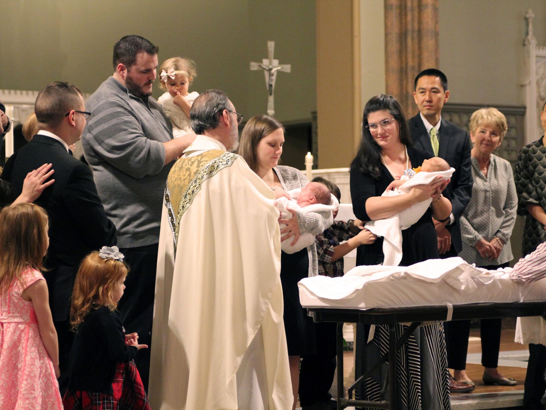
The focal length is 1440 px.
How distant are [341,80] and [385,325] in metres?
9.64

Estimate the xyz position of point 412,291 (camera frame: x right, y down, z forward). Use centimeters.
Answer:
(65, 40, 671)

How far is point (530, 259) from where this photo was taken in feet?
24.6

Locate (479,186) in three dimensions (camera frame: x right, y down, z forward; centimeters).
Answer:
(146, -13, 1024)

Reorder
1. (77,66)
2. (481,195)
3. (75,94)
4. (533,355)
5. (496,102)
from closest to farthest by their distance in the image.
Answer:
1. (75,94)
2. (533,355)
3. (481,195)
4. (496,102)
5. (77,66)

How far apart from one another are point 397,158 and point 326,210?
750 millimetres

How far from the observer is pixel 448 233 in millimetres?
8835

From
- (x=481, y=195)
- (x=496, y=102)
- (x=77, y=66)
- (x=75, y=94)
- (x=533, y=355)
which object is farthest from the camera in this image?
(x=77, y=66)

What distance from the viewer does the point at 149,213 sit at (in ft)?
24.1

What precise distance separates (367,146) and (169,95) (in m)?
1.33

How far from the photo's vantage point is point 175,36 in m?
24.7

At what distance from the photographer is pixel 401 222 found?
7.63m

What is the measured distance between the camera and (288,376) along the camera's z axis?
22.0 ft

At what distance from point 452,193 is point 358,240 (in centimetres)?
126

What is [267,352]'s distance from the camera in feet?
21.8

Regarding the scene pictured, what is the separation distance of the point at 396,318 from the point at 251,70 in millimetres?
19928

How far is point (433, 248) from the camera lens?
25.6ft

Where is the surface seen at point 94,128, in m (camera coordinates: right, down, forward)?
(-0.90, -0.38, 7.28)

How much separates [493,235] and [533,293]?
2.78 meters

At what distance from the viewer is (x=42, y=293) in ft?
19.4

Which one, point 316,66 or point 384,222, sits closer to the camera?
point 384,222

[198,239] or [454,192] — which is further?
[454,192]
